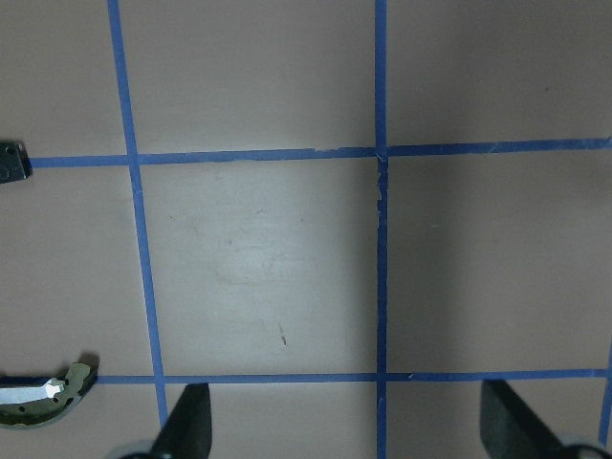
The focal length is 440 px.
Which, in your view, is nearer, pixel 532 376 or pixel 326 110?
pixel 326 110

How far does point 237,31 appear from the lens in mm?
400

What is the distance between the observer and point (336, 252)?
0.445 m

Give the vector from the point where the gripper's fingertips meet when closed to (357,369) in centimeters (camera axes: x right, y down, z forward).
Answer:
(3.9, 9.0, 31.4)

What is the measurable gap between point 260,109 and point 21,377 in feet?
1.294

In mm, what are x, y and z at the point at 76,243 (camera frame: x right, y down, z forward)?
(-236, 12, 451)

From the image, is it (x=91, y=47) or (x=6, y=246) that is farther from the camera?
(x=6, y=246)

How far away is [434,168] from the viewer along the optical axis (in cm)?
42.2

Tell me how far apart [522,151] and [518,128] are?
22mm

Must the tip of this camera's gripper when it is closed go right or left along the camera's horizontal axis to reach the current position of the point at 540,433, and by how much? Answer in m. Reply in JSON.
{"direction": "right", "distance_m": 0.046}

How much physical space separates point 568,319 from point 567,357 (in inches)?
1.67

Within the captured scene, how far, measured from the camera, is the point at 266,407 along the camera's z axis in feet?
1.600

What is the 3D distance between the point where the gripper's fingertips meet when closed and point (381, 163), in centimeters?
29.5

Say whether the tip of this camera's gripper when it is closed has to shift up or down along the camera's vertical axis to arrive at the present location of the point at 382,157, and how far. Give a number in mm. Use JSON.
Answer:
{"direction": "up", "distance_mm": 128}

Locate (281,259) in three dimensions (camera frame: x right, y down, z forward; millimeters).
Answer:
(-27, 29, 448)

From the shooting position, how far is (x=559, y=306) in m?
0.450

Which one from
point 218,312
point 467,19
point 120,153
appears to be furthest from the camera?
point 218,312

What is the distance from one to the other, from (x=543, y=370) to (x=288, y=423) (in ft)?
0.917

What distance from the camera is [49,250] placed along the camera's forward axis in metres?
0.454

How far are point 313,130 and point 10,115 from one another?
29.1 cm

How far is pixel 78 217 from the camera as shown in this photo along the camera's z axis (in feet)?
1.458

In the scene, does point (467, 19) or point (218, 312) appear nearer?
point (467, 19)

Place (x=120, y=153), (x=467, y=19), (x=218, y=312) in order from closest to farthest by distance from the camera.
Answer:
(x=467, y=19), (x=120, y=153), (x=218, y=312)

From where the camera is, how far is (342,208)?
1.424 feet

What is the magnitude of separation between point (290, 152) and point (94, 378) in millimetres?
320

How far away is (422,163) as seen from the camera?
1.383ft

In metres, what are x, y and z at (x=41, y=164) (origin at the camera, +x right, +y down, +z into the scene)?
(-0.261, -0.065, 0.433)
